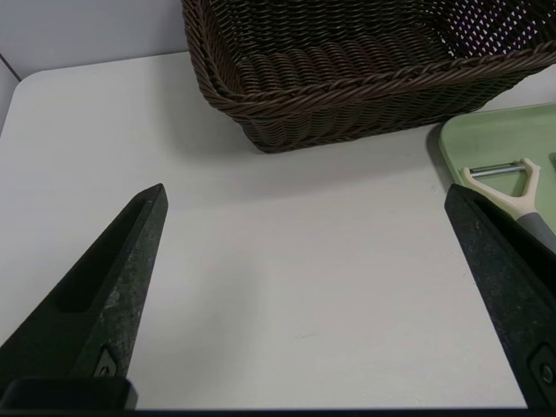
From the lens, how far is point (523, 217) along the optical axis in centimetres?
29.7

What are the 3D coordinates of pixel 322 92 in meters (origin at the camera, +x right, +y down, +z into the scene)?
(0.030, -0.080, 0.256)

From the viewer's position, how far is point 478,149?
346 mm

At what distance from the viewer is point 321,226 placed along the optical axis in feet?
1.037

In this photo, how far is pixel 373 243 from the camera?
0.306 metres

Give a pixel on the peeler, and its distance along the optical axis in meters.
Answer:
(514, 190), 0.323 meters

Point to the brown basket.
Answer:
(369, 69)

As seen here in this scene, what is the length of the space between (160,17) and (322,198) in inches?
10.60

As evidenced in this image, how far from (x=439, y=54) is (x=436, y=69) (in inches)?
6.34

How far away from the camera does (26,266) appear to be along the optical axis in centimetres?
30.8

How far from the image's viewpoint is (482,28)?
0.363 meters

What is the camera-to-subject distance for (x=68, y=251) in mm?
314

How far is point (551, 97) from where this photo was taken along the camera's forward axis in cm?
38.0

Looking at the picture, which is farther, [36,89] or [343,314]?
[36,89]

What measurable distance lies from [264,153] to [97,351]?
11.72 inches

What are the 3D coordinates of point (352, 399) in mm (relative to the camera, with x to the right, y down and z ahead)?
(50, 129, 251)

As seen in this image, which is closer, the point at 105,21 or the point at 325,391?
the point at 325,391

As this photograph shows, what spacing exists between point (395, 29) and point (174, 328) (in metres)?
0.391

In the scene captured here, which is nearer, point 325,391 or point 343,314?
point 325,391
